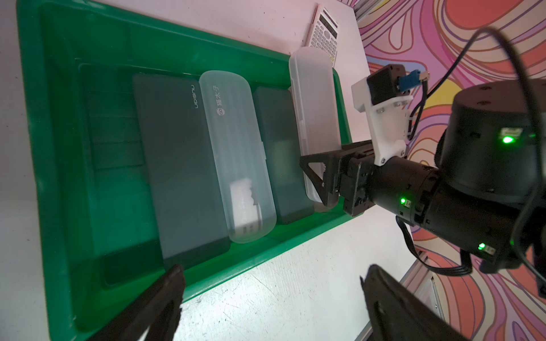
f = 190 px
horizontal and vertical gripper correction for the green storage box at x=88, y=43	18 cm to the left and 11 cm up
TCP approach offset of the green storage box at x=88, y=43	15 cm
